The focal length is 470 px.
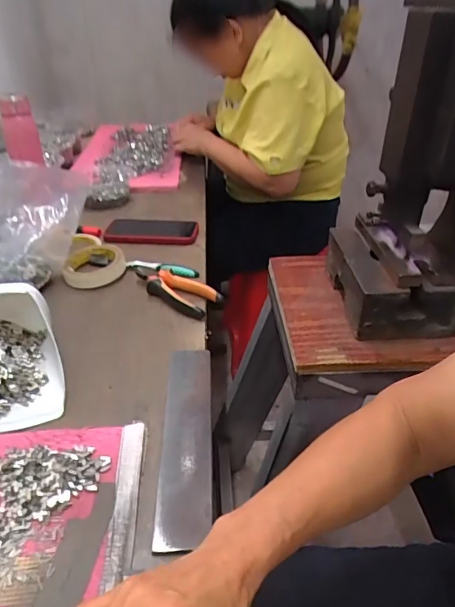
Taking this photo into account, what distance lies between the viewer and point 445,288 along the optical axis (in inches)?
24.75

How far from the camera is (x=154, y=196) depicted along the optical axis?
1.055 meters

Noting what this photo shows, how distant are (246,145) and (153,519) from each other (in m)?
0.915

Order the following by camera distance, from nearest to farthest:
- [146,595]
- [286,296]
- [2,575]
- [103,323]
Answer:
[146,595]
[2,575]
[103,323]
[286,296]

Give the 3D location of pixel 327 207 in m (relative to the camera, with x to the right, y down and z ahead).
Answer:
(0.278, -0.267, 1.299)

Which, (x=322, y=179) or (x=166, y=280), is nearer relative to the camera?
(x=166, y=280)

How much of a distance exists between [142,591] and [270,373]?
0.774 meters

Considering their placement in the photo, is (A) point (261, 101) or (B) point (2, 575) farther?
(A) point (261, 101)

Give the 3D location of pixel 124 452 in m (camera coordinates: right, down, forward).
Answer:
(-0.098, 0.142, 0.444)

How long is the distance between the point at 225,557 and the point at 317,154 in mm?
1005

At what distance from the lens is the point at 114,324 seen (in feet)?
2.076

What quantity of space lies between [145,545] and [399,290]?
442 millimetres

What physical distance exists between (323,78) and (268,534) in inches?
40.77

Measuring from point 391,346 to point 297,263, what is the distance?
0.849 ft

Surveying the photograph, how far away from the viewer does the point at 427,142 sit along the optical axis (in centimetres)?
56.5

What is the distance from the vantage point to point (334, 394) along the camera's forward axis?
25.57 inches

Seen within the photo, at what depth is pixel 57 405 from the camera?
0.511 m

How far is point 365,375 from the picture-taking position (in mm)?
632

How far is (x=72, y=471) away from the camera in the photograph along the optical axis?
0.423 m

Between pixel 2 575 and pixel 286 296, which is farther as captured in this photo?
pixel 286 296

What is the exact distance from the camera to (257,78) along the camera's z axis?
43.60 inches

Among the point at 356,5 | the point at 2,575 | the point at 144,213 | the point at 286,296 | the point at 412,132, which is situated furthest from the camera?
the point at 356,5

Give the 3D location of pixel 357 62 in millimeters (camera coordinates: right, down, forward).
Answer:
(455, -840, 1624)
